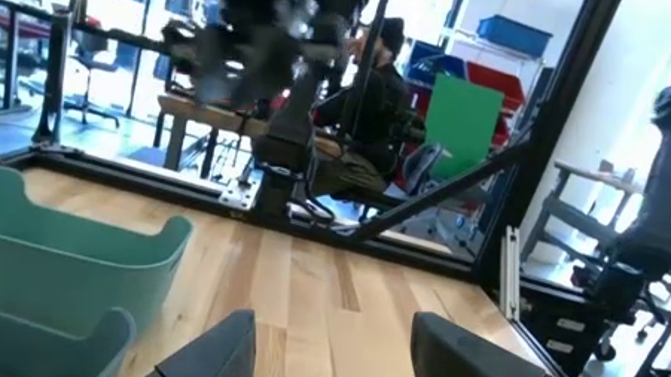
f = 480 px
Is the teal plastic bin located at (8,254) located at the right of the gripper, in this picture?
a: No
b: Yes
Answer: a
What's the forward offset of the teal plastic bin located at (8,254) from the fingertips along the tool axis?
a: 14.5 cm
b: 10.1 cm
c: 29.9 cm
d: 20.8 cm
Answer: d
